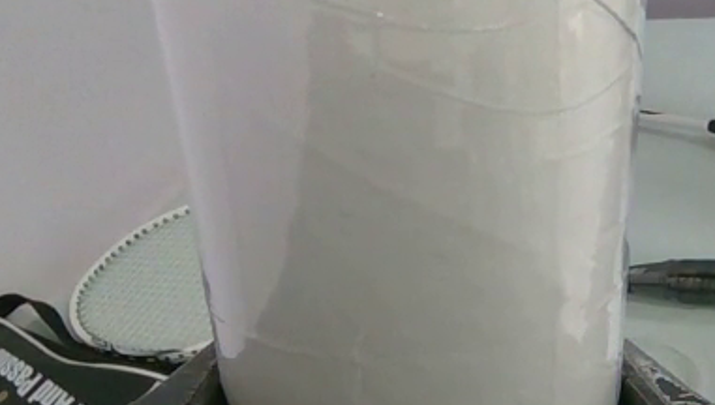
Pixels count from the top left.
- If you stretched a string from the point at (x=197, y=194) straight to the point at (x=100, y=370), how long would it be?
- About 50.4cm
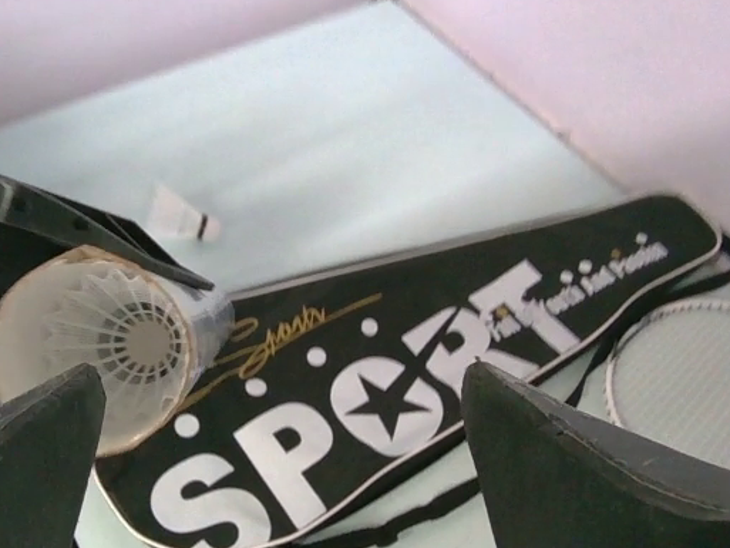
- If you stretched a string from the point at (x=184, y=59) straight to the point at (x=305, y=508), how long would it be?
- About 65.6cm
